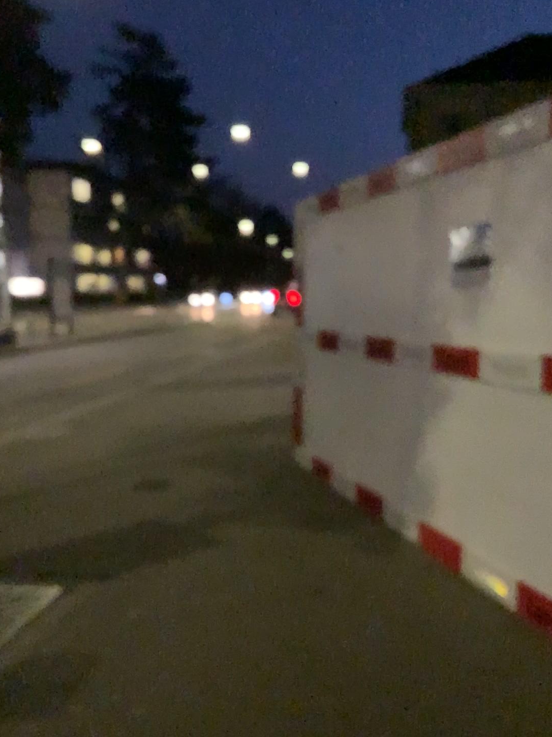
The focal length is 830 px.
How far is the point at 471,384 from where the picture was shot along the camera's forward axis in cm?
395

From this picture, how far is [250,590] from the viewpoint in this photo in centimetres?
387

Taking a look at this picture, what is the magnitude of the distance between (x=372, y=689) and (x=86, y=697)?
990 millimetres

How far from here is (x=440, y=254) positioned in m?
4.23

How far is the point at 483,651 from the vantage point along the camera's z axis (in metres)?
3.15

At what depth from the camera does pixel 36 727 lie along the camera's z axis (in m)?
2.64

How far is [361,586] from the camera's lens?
3.91 m

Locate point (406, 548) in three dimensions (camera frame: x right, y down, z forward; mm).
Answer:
(718, 989, 4554)

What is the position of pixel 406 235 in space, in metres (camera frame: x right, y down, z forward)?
(0.72, -0.73, 4.62)

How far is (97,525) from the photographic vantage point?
4944 millimetres

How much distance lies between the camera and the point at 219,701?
281 centimetres

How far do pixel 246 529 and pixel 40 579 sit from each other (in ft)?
4.24

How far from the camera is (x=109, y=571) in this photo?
13.6ft

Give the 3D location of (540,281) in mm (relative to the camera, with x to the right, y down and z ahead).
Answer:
(1065, -350, 3374)
